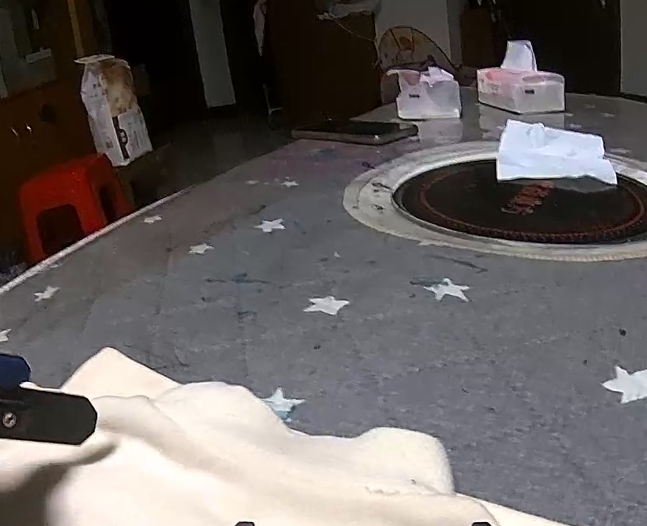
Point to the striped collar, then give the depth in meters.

I can't spot any striped collar.

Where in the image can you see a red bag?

No red bag in view, so I can't say.

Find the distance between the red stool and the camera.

1.902 m or so.

